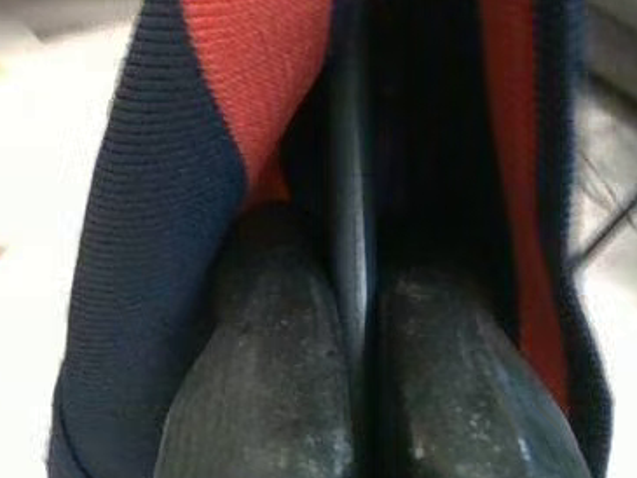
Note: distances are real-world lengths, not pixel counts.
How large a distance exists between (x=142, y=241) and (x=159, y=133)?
0.045 ft

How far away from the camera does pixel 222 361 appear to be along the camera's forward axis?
2.54 inches

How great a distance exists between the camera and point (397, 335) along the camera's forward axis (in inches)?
2.68

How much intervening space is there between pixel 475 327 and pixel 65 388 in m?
0.065

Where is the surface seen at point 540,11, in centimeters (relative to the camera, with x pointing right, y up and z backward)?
(2.2, 2.2, -6.9)

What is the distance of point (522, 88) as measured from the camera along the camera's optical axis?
0.074 metres

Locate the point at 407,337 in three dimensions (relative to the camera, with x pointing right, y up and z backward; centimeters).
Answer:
(0.8, -0.9, -6.7)

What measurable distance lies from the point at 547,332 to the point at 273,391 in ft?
0.134

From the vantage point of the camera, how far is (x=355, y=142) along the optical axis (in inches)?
3.04

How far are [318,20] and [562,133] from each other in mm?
27

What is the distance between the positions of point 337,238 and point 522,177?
2.2cm

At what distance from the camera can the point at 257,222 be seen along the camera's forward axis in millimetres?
86

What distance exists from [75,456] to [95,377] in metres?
0.023

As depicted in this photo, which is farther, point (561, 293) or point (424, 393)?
point (561, 293)

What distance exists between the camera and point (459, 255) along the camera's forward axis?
0.078 meters

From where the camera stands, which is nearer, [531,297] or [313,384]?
[313,384]

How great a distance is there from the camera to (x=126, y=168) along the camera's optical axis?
73 mm

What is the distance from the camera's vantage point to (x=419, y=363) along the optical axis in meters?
0.063

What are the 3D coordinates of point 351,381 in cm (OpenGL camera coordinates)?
(0.3, -1.4, -6.9)

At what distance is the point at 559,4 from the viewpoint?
67 mm
